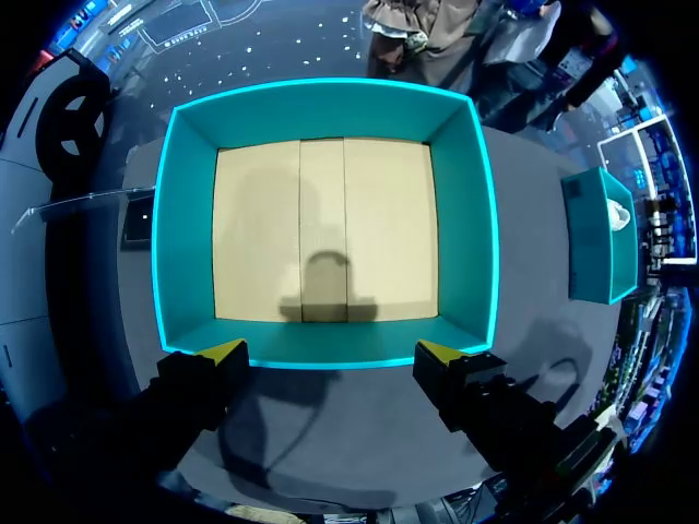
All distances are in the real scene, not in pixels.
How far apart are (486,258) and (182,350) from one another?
0.34 m

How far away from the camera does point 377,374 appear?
342 mm

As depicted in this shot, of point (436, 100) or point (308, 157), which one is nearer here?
point (436, 100)

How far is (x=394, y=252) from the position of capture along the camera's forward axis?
0.34 metres

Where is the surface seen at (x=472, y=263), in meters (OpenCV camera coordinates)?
(0.155, 0.003, 0.245)

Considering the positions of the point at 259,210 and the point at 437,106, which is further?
the point at 259,210

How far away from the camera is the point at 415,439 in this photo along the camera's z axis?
347 mm

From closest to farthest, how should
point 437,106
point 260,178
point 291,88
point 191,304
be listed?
1. point 291,88
2. point 437,106
3. point 191,304
4. point 260,178

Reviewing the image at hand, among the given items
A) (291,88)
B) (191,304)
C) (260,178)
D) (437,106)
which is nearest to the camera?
(291,88)

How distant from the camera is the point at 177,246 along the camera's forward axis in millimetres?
234

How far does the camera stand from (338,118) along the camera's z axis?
0.881ft

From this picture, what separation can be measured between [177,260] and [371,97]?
306mm

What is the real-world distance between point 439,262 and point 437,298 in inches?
2.25

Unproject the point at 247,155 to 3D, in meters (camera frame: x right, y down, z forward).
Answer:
(-0.152, -0.170, 0.322)

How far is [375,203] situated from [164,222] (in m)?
0.29

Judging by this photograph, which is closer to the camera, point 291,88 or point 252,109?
point 291,88

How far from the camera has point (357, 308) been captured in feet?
1.10

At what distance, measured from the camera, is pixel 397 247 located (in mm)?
336

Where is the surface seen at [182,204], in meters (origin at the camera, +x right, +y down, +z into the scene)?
(-0.205, -0.073, 0.242)

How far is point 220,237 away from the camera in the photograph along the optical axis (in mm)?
326

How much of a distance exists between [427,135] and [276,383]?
1.542ft

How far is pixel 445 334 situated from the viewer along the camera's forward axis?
25.3cm

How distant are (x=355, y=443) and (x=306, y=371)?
19.3 cm
